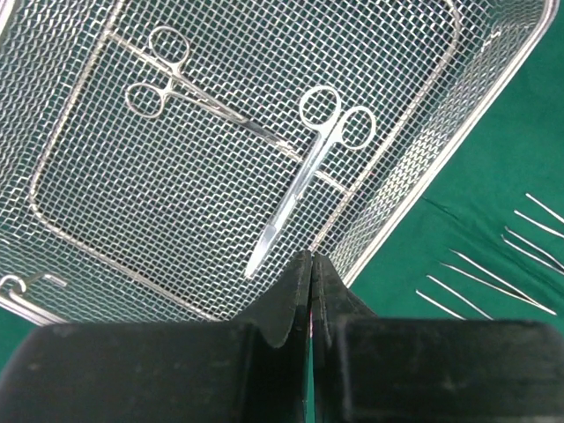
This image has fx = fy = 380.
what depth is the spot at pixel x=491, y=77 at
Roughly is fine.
I'd say 8 in.
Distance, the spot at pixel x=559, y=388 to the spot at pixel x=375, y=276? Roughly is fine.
12 in
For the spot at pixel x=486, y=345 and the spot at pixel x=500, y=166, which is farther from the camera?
The spot at pixel x=500, y=166 is deeper.
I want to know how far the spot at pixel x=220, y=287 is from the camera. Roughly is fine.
It's about 13 in away.
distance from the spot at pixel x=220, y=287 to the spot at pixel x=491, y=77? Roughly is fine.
roughly 10 in
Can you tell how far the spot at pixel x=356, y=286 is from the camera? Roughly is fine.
About 12 in.
